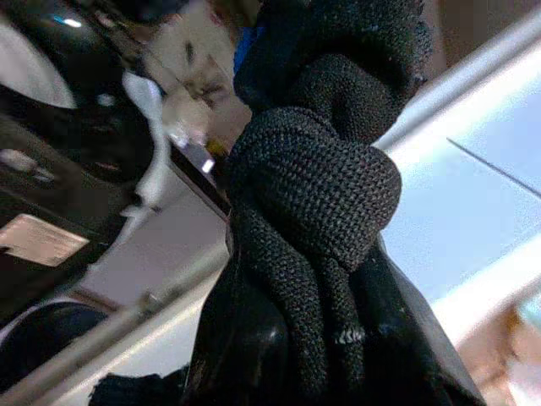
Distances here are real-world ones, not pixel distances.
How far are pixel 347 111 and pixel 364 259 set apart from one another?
0.04 meters

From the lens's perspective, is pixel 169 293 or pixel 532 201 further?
pixel 169 293

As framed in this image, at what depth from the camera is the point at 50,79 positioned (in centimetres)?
54.4

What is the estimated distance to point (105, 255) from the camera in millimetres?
373

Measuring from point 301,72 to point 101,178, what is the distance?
0.906ft

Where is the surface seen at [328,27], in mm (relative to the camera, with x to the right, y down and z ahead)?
(14, -39, 77)

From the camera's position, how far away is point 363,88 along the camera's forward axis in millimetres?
78

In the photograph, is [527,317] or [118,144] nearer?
[527,317]

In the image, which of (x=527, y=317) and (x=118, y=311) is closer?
(x=527, y=317)

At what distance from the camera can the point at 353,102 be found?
0.08m

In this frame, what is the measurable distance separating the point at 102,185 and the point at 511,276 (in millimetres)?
343

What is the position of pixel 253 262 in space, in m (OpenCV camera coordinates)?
(-0.003, 0.011, 0.061)

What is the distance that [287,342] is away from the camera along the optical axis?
0.180 feet

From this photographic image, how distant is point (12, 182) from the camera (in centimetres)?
27.2

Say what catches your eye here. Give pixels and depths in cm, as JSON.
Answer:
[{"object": "black knitted garment", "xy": [314, 194], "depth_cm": 6.0}]

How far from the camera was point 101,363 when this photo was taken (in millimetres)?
360

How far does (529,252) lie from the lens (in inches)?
9.66
